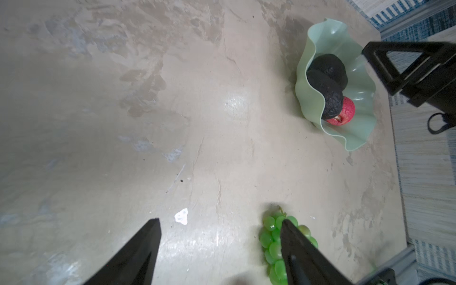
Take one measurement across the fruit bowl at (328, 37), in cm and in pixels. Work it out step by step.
Real span: about 21.6 cm
Opposite edges: (313, 25), (355, 149)
Apparent span = sqrt((355 - 313)^2 + (149 - 25)^2) = 131 px
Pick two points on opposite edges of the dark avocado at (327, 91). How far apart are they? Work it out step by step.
Real span: about 8.1 cm
Opposite edges: (319, 70), (336, 115)
Apparent span = sqrt((336 - 319)^2 + (115 - 70)^2) = 48 px
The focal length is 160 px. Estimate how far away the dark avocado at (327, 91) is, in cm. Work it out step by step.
Depth = focal length * real span / apparent span = 160 * 8.1 / 48 = 27.0 cm
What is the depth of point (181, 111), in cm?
20.7
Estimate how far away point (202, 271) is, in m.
0.196
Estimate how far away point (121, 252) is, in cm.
7.1
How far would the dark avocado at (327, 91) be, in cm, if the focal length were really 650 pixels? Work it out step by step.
Depth = focal length * real span / apparent span = 650 * 8.1 / 48 = 109.7 cm
